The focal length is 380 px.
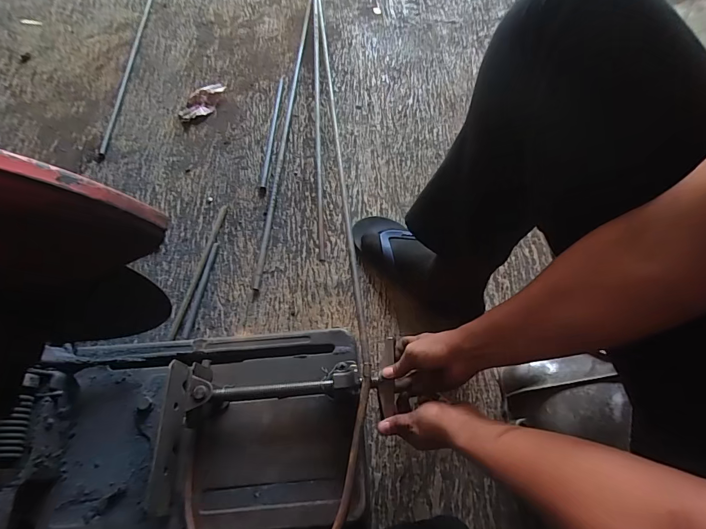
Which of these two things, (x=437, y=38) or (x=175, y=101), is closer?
(x=175, y=101)

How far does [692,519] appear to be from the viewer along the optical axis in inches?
8.41

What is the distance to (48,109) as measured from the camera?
0.88 meters

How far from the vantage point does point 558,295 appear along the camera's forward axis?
0.33m

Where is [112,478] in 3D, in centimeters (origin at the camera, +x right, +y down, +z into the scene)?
(-30.6, 27.3, 48.0)

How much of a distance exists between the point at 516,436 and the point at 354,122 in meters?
0.73

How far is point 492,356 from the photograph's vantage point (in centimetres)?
41.0

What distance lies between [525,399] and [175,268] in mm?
628

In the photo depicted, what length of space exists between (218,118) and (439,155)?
51.3 cm

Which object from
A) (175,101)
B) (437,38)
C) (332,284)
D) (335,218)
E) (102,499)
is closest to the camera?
(102,499)

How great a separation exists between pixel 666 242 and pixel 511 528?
0.46 metres

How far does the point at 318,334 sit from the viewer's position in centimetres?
57.3

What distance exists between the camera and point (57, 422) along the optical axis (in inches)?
18.99

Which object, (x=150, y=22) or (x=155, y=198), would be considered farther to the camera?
(x=150, y=22)

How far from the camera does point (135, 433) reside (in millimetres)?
504

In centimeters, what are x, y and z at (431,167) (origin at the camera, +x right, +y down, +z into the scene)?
(17.3, -21.3, 82.5)

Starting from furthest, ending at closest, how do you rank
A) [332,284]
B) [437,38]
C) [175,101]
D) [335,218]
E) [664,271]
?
1. [437,38]
2. [175,101]
3. [335,218]
4. [332,284]
5. [664,271]

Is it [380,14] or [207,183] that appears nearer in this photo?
[207,183]

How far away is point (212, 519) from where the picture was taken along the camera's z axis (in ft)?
1.52

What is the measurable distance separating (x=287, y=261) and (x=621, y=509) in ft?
1.89

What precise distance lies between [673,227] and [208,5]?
49.43 inches

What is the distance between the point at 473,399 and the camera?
0.60 meters

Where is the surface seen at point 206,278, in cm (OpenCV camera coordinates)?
(-26.7, 2.5, 68.7)
